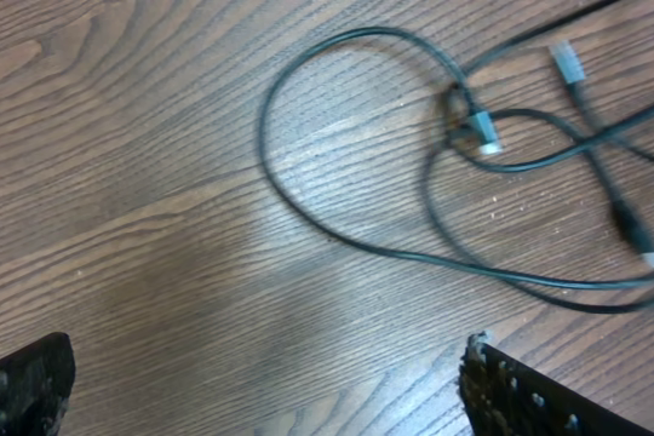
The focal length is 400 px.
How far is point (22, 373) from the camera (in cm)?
7.5
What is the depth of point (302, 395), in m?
0.26
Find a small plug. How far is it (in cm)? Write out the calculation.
Pixel: (482, 125)
Edge pixels: (478, 113), (492, 154)
Apparent size = √((492 − 478)² + (154 − 113)²) = 43 px
True size ≈ 2.8 cm
Depth = focal length × true size ÷ apparent size = 400 × 2.8 ÷ 43 = 26.0 cm
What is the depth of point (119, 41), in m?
0.24
